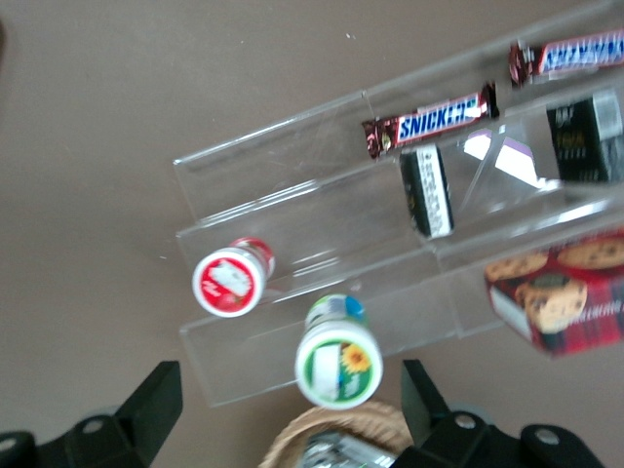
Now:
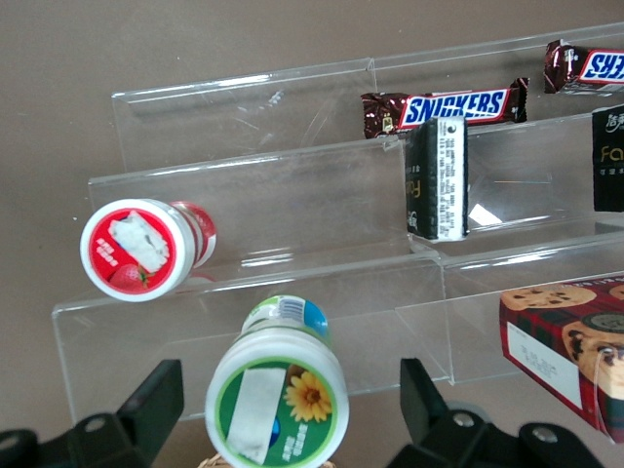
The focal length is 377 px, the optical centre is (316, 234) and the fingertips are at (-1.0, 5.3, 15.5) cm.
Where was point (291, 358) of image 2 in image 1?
[341, 338]
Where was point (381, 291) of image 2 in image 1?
[398, 278]
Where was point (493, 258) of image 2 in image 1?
[475, 243]
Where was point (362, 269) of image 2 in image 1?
[381, 267]
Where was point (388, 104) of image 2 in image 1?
[384, 126]
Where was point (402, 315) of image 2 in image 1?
[416, 293]
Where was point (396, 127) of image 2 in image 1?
[393, 144]
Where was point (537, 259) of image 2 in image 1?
[511, 237]
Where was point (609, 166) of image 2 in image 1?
[564, 152]
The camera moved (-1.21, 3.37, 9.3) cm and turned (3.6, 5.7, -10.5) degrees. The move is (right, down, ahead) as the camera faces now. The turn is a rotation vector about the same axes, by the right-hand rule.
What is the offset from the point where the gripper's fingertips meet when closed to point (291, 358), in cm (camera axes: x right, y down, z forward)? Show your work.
In image 1: (341, 338)
Lens distortion: small
Corrected for the turn = (341, 338) rotated by (-3.6, -5.7, 10.5) degrees = (282, 363)
Disparity in x = 282 - 291 = -9 px, too small to triangulate
Estimated depth: about 14.1 cm
Right of the camera = (x - centre x) * depth / focal length = (291 - 316) * 14.1 / 377 = -0.9 cm
Down from the camera = (y - centre y) * depth / focal length = (358 - 234) * 14.1 / 377 = 4.6 cm
From the fingertips = (right, down, depth) - fingertips = (-0.9, 4.6, 14.1) - (-1.0, 5.3, 15.5) = (0.1, -0.7, -1.4) cm
Between the fingers? yes
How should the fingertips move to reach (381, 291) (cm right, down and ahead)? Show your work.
In image 1: (398, 278)
Lens distortion: small
Corrected for the turn = (398, 278) rotated by (-3.6, -5.7, 10.5) degrees = (349, 312)
Disparity in x = 349 - 381 = -32 px
Pixels from centre = 349 - 316 = 33 px
Depth = (focal length * move right - pixels from centre * move ahead) / disparity = (377 * (-1.21) - 33 * 9.3) / (-32) = (-456.17 - 306.9) / (-32) = -763.07 / (-32) = 23.8 cm
Right of the camera = (x - centre x) * depth / focal length = (381 - 316) * 23.8 / 377 = 4.1 cm
Down from the camera = (y - centre y) * depth / focal length = (291 - 234) * 23.8 / 377 = 3.6 cm
From the fingertips = (right, down, depth) - fingertips = (4.1, 3.6, 23.8) - (-1.0, 5.3, 15.5) = (5.1, -1.7, 8.3) cm
Between the fingers? no
